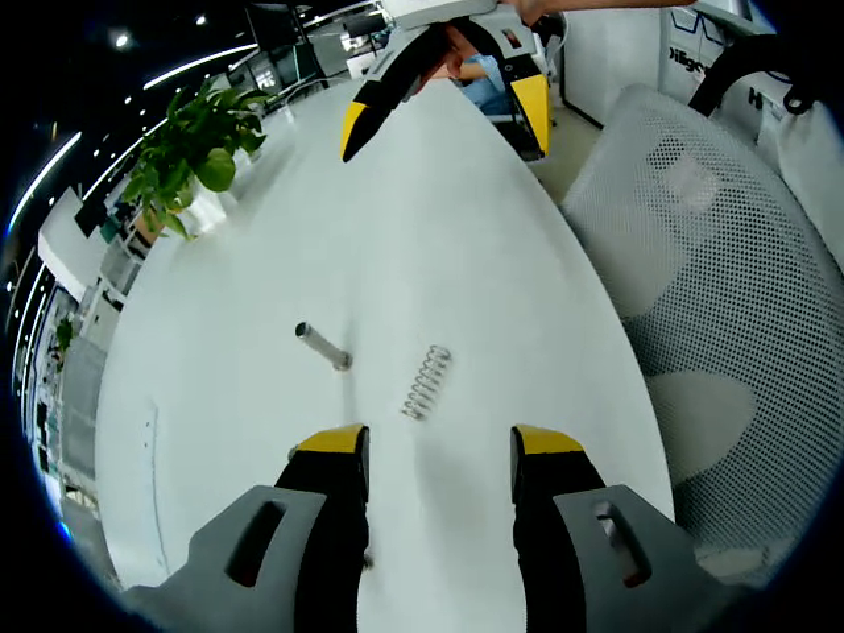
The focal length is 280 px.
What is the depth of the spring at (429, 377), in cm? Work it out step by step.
Actual size ≈ 5.4 cm
Endpoints: (412, 417), (442, 347)
Size in pixels = sqrt((442 - 412)^2 + (417 - 347)^2) = 76 px
Depth = focal length * actual size / size in pixels = 280 * 5.4 / 76 = 19.9 cm
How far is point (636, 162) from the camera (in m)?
0.160
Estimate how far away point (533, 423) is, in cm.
16.2
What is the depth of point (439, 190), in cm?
30.4
